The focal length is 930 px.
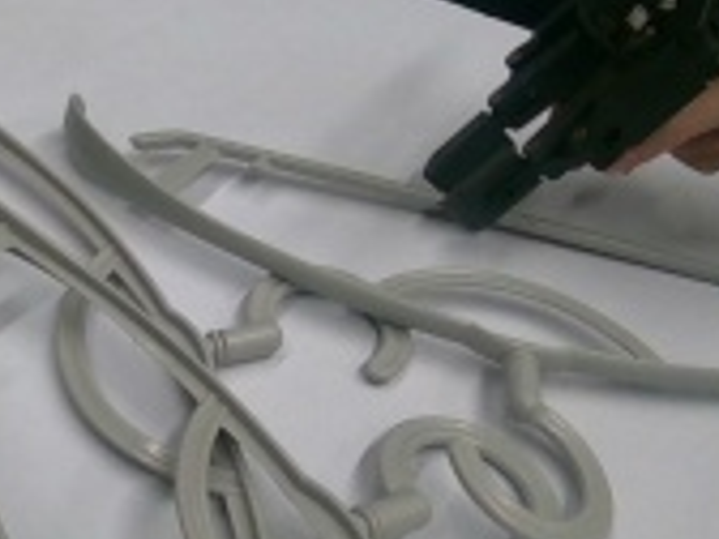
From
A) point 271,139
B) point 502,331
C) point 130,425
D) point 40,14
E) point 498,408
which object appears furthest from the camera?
point 40,14

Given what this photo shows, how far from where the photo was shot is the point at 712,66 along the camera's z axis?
38.5 cm

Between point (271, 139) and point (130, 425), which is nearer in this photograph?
point (130, 425)

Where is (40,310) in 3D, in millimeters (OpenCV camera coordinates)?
(-121, 15, 340)

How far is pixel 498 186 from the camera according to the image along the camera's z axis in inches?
16.42

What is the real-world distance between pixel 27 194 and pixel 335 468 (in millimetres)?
183

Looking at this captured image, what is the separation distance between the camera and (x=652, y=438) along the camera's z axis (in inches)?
14.30

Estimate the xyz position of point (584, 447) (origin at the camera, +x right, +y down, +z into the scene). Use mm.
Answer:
(79, 64, 343)

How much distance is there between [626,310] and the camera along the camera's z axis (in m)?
0.421

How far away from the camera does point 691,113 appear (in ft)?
1.335

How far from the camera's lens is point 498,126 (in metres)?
0.433

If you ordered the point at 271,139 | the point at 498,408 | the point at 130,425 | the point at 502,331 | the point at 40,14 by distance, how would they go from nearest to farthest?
the point at 130,425 → the point at 498,408 → the point at 502,331 → the point at 271,139 → the point at 40,14

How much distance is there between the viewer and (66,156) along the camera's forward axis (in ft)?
1.378

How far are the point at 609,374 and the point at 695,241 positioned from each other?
12.6cm

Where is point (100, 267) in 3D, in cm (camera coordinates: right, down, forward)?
(-10.2, -0.1, 35.5)

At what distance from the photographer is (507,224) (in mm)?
447

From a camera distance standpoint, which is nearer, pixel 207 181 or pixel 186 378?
pixel 186 378

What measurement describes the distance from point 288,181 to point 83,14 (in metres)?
0.184

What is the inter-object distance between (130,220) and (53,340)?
81 millimetres

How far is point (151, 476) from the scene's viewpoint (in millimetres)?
294

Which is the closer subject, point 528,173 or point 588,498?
point 588,498

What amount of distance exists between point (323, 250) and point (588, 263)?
126mm

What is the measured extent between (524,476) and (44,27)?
35.8 cm
